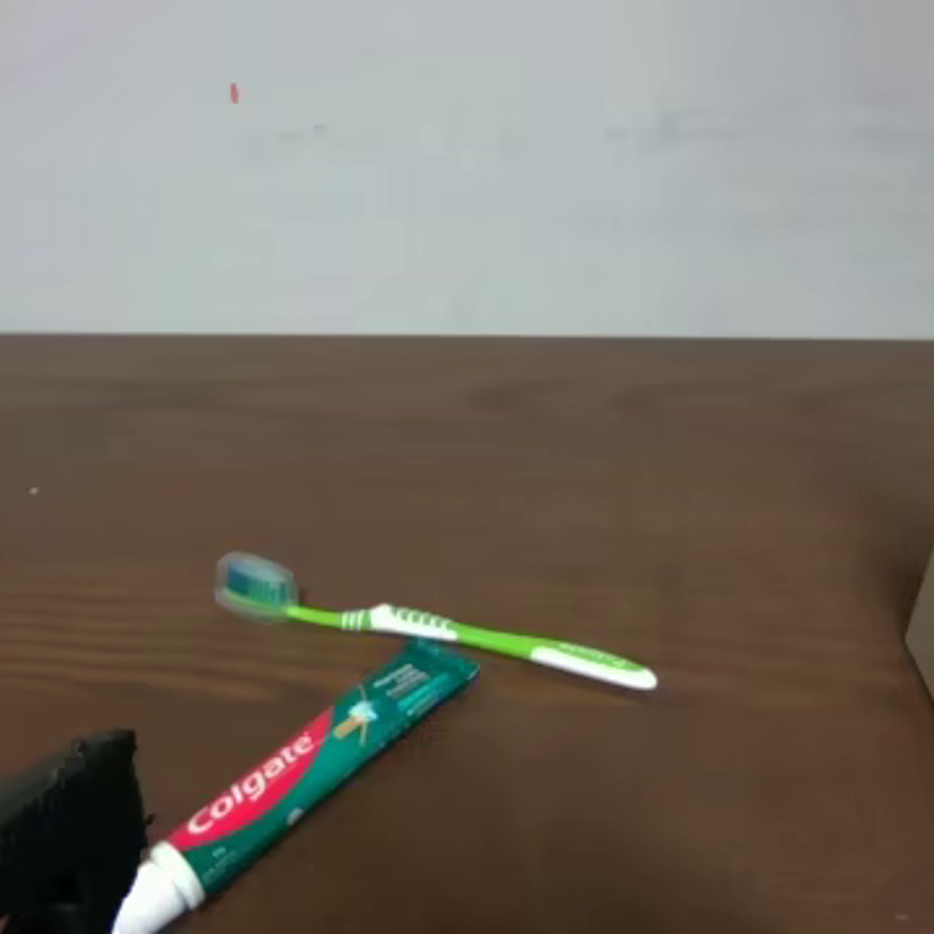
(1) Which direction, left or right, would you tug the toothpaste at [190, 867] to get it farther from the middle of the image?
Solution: Left.
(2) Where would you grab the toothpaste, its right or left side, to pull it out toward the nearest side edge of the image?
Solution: Left.
